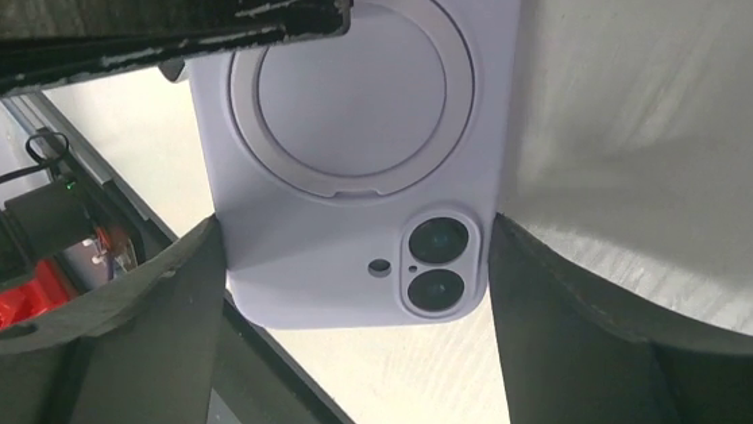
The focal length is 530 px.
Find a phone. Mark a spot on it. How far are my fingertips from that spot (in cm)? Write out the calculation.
Where the fingertips would meet: at (361, 228), depth ≈ 14.9 cm
Phone: at (354, 149), depth ≈ 12.9 cm
Ahead = object depth - fingertip depth = 12.9 - 14.9 = -2.0 cm
Right of the fingertips ≈ -0.1 cm
Down from the fingertips ≈ -2.2 cm
Distance = sqrt(ahead^2 + right^2 + down^2) = sqrt((-2.0)^2 + (-0.1)^2 + (-2.2)^2) = 3.0 cm
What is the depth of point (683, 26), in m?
0.103
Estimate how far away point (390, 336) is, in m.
0.229
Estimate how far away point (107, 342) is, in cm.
7.4
